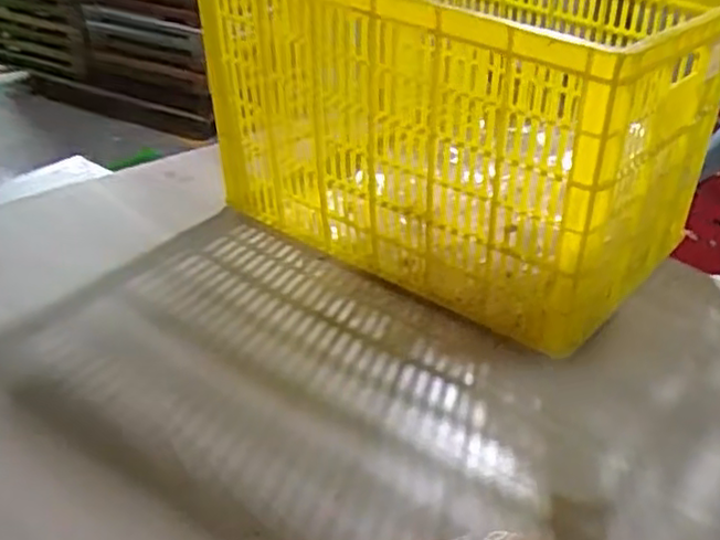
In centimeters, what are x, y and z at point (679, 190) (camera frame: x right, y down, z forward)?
(47.8, -12.1, 102.8)

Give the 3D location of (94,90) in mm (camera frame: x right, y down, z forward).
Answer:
(-768, -538, 2470)

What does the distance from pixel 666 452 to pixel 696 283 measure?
0.380m

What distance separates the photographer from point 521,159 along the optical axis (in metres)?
0.816

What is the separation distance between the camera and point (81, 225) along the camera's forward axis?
1.149m

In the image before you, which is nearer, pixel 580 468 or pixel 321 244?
pixel 580 468

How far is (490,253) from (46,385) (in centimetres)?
51.8

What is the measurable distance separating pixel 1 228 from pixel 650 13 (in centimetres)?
98.1

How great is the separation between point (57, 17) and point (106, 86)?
0.713 ft

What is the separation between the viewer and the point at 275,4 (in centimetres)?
91.2

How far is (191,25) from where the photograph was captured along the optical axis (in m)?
2.205

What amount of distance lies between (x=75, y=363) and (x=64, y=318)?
9.1 cm

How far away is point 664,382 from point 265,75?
0.647 metres

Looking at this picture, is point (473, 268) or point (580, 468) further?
point (473, 268)

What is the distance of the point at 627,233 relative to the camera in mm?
920

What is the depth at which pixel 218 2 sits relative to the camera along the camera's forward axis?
0.963 m

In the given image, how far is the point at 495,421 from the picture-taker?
0.819 metres

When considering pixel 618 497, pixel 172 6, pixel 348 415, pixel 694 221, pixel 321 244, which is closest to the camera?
pixel 618 497

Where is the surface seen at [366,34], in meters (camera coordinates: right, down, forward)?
(0.014, -0.272, 0.882)

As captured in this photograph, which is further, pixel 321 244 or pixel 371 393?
pixel 321 244

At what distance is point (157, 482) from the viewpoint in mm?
751

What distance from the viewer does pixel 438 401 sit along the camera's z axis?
0.842 m

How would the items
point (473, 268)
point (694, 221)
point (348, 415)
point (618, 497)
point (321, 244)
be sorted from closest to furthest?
point (618, 497) < point (348, 415) < point (473, 268) < point (321, 244) < point (694, 221)
